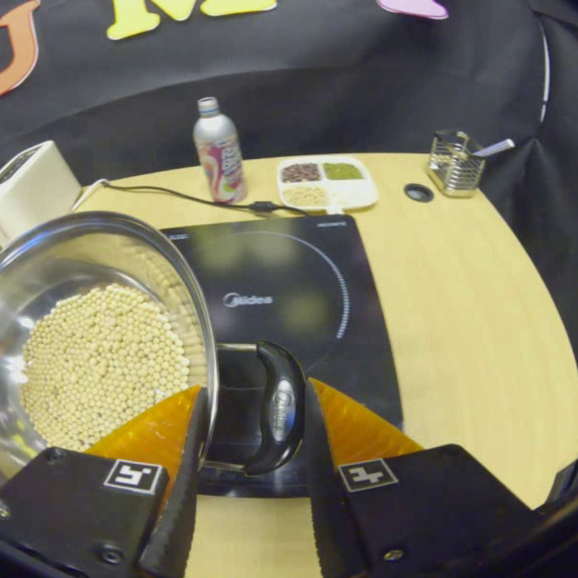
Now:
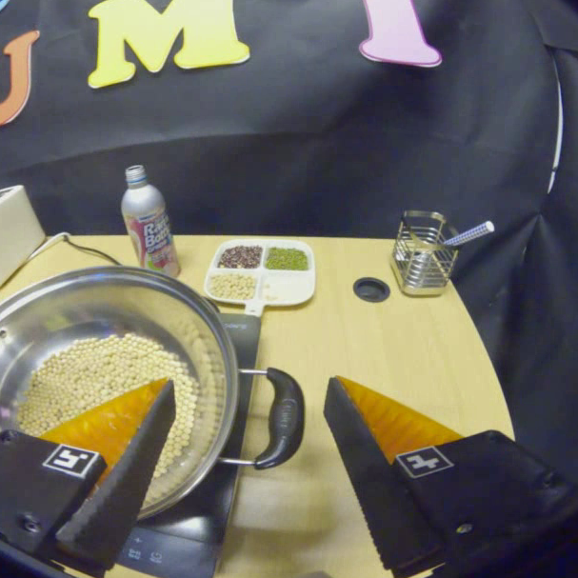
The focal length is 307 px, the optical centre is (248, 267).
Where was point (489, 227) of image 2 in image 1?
[510, 143]
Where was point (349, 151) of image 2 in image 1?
[374, 82]
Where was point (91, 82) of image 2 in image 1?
[111, 34]
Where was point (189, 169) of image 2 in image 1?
[227, 104]
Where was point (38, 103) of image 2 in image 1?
[49, 62]
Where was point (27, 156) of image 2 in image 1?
[42, 116]
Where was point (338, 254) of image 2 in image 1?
[383, 166]
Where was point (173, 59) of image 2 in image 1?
[200, 8]
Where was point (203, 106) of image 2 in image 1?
[236, 46]
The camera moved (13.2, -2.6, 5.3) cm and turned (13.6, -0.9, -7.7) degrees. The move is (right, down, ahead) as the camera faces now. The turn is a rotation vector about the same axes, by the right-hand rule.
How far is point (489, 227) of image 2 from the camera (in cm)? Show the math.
Same point in image 1: (510, 143)
Lens distortion: too large to triangulate
Estimated depth ≈ 25.7 cm
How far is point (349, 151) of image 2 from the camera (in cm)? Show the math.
Same point in image 1: (374, 82)
Lens distortion: too large to triangulate
Estimated depth ≈ 53.1 cm
